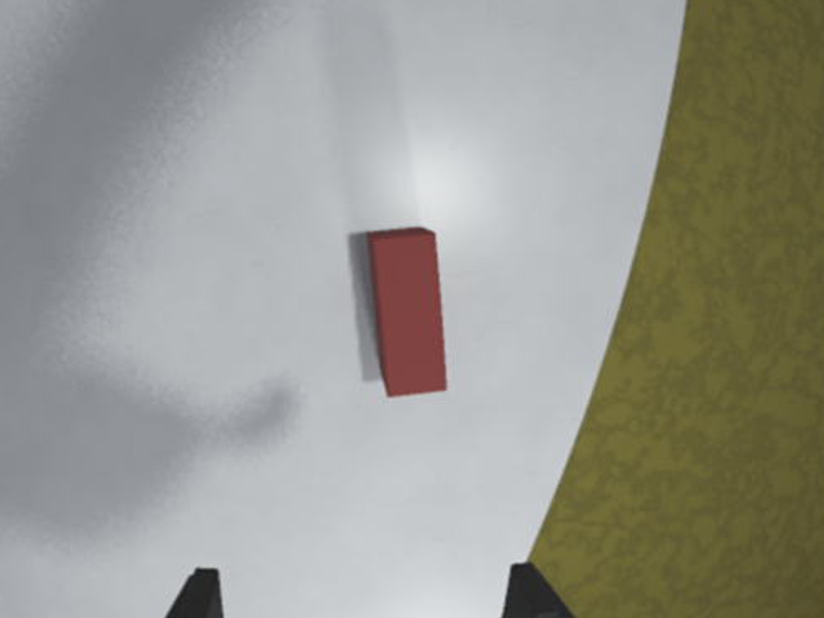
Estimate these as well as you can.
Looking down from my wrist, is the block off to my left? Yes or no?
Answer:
No
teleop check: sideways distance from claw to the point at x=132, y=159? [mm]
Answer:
136 mm left or so.
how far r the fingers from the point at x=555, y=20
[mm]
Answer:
378 mm away.
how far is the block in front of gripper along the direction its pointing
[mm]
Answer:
Approx. 218 mm.
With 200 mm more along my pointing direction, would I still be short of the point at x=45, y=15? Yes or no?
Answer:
Yes
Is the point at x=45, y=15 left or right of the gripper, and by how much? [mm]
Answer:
Close to 202 mm left.
